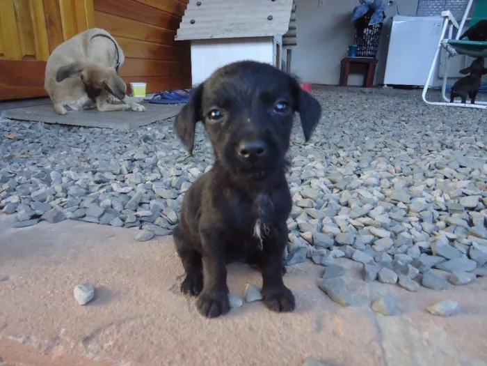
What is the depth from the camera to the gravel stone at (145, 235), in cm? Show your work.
Edge pixels: (134, 238), (154, 234)
Actual size across the line of sight ≈ 3.7 cm
Size in pixels = √((154 − 134)² + (238 − 234)²) = 20 px
Focal length ≈ 360 px
Depth = focal length × actual size / size in pixels = 360 × 3.7 / 20 = 66.6 cm
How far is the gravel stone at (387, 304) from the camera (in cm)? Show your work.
Edge pixels: (370, 307), (398, 307)
Actual size across the line of sight ≈ 3.6 cm
Size in pixels = 398 − 370 = 28 px
Depth = focal length × actual size / size in pixels = 360 × 3.6 / 28 = 46.3 cm
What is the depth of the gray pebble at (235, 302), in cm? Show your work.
Edge pixels: (229, 302), (243, 302)
Actual size across the line of sight ≈ 1.9 cm
Size in pixels = 243 − 229 = 14 px
Depth = focal length × actual size / size in pixels = 360 × 1.9 / 14 = 48.9 cm
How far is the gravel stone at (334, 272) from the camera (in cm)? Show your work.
Edge pixels: (322, 274), (344, 270)
Actual size across the line of sight ≈ 3.5 cm
Size in pixels = √((344 − 322)² + (274 − 270)²) = 22 px
Depth = focal length × actual size / size in pixels = 360 × 3.5 / 22 = 57.3 cm
